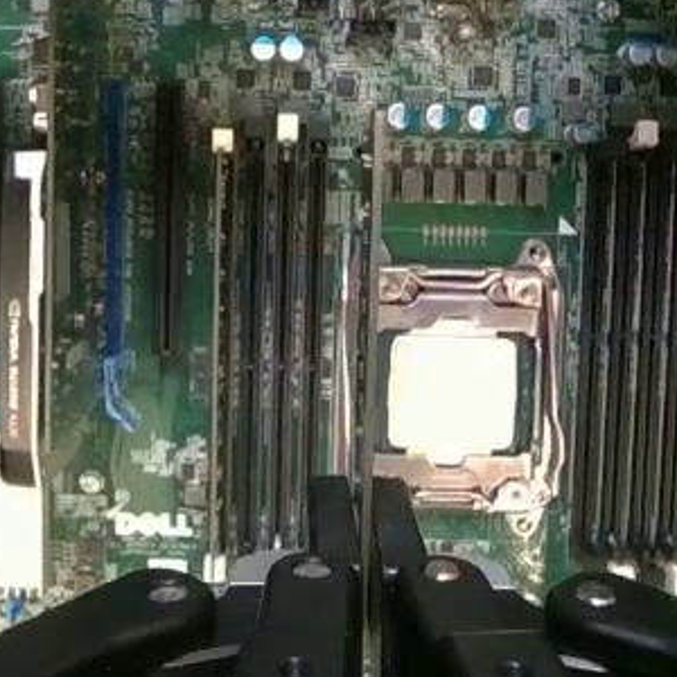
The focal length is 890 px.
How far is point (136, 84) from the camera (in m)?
0.298
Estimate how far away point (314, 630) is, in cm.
9.3
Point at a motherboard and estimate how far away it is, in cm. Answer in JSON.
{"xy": [147, 242], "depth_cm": 30.0}
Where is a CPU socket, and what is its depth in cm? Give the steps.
Position in the image: (468, 335)
Opposite edges: (470, 267), (470, 508)
Size in the image = 508 - 267 = 241 px
True size: about 8.2 cm
Distance from the camera = focal length * true size / size in the image = 890 * 8.2 / 241 = 30.3 cm
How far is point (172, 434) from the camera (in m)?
0.303
